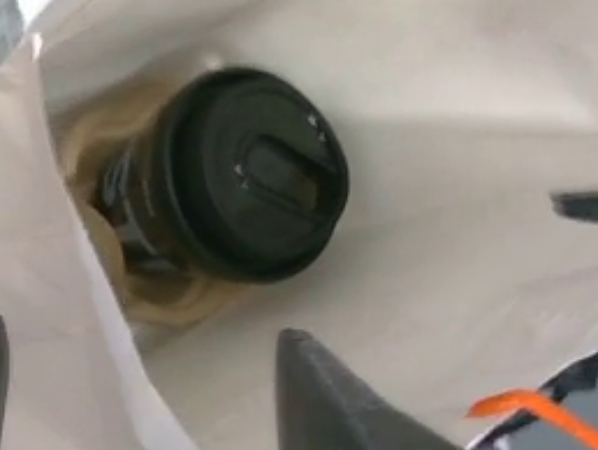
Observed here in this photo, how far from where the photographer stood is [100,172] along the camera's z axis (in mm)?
394

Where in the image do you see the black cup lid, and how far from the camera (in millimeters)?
(249, 170), 354 millimeters

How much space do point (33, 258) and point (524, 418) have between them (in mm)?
493

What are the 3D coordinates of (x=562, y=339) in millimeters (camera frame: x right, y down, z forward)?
(70, 31, 257)

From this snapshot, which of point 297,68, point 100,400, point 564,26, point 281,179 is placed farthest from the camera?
point 297,68

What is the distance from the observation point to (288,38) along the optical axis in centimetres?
38.6

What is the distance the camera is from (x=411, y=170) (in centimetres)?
37.7

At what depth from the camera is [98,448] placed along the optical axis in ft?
0.67

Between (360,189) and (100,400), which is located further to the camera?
(360,189)

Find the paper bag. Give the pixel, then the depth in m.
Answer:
[480, 138], 0.350 m

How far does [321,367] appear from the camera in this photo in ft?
0.39

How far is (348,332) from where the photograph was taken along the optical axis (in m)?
0.33

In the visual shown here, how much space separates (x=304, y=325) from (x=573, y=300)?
109 mm

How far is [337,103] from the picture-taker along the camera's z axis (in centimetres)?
38.9

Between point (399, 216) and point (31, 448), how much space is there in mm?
200

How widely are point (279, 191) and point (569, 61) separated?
0.12 meters

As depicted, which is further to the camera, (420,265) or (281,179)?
(281,179)

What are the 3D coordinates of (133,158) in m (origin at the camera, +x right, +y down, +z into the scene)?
(-0.067, -0.026, 0.360)

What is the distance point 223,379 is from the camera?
34.4 centimetres
